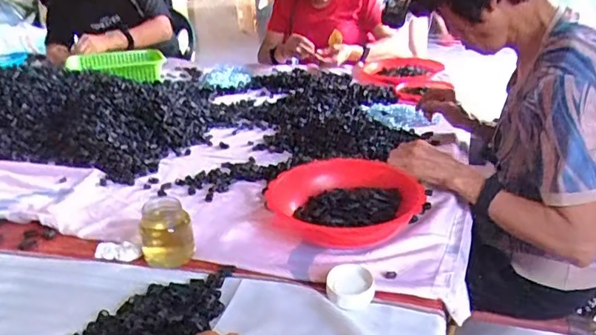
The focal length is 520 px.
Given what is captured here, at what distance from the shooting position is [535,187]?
929 millimetres

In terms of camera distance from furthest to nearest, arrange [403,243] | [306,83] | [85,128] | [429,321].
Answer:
1. [306,83]
2. [85,128]
3. [403,243]
4. [429,321]

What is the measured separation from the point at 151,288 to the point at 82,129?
55.8cm

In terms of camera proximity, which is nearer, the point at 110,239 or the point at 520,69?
the point at 110,239

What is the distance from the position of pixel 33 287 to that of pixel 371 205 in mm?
500

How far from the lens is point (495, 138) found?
1161 millimetres

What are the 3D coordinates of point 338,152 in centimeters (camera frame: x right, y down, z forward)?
(7.9, -2.9, 102.6)

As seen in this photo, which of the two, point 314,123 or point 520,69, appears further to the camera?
point 314,123

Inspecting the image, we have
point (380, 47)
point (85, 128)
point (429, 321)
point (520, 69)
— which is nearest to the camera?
point (429, 321)

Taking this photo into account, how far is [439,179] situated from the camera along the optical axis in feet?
2.983

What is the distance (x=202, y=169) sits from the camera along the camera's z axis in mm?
1028

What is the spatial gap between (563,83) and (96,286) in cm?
75.7

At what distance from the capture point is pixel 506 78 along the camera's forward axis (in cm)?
136.8

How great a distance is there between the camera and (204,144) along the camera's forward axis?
1.135 meters

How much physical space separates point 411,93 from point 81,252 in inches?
36.07

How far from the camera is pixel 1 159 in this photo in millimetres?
1121

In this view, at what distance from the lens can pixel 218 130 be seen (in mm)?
1192

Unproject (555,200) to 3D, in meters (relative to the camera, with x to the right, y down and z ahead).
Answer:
(0.407, 0.051, 0.816)

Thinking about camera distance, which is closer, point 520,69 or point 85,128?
point 520,69

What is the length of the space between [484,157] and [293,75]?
0.608 meters

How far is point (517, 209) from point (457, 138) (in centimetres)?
35.3

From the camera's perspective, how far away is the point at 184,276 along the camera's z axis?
725mm

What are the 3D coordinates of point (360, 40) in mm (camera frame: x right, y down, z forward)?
(202, -412, 1688)
